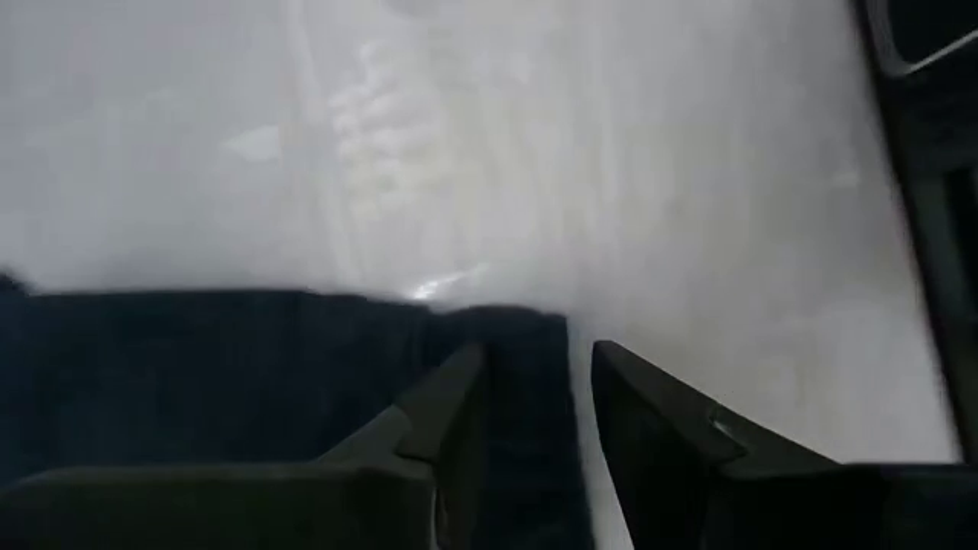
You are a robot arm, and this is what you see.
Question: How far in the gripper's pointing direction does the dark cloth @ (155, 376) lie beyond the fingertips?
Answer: 14 millimetres

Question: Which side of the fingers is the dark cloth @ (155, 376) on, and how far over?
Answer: Left by 98 millimetres

